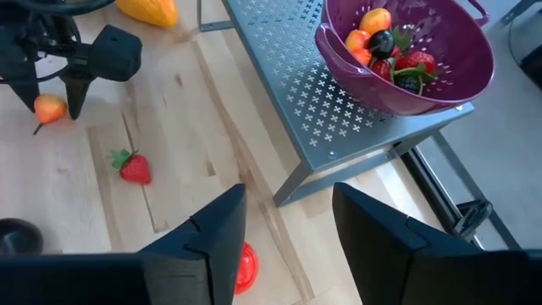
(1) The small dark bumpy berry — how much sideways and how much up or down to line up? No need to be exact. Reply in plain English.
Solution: Go 11 centimeters right and 3 centimeters up.
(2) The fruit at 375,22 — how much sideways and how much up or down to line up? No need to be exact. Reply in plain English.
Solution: Go 9 centimeters right and 8 centimeters up.
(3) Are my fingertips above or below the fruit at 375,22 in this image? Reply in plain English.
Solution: The fingertips appear below the fruit at 375,22 in the image.
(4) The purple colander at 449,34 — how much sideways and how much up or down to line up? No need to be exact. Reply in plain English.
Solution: Go 16 centimeters right and 7 centimeters up.
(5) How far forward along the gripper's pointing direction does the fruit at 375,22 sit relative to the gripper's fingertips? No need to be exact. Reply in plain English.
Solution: Around 19 centimeters forward.
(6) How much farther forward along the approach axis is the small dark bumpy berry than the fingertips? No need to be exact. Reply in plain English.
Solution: The small dark bumpy berry is 16 centimeters ahead.
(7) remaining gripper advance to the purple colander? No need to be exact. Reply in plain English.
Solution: 19 centimeters in the pointing direction.
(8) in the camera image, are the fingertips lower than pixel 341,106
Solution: Yes.
